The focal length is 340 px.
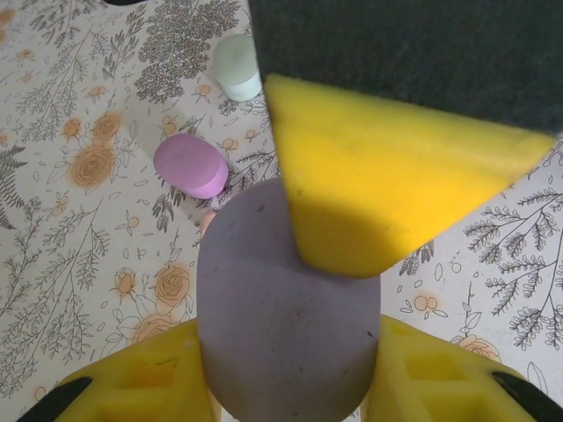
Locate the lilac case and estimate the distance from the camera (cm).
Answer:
[281, 300], 6.9 cm

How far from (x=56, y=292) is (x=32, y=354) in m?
0.045

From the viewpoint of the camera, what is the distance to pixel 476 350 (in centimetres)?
19.6

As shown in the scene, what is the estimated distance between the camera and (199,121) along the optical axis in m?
0.300

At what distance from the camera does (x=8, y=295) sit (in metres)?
0.270

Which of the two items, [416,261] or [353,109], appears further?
[416,261]

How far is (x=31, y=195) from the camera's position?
0.305 m

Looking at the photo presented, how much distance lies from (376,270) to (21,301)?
306mm

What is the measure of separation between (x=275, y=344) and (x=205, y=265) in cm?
2.2

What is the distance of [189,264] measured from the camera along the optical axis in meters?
0.251

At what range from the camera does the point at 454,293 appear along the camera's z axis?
209mm

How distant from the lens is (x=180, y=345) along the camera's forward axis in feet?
0.240

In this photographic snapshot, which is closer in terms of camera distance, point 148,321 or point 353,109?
point 353,109

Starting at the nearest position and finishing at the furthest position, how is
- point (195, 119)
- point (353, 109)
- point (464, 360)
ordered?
point (353, 109)
point (464, 360)
point (195, 119)

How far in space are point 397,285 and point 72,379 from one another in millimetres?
192

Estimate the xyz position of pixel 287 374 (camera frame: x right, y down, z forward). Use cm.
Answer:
(0.1, 3.2, 6.7)

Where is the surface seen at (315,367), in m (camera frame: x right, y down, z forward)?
(0.006, 0.031, 0.067)

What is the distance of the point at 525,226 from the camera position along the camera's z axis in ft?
0.709
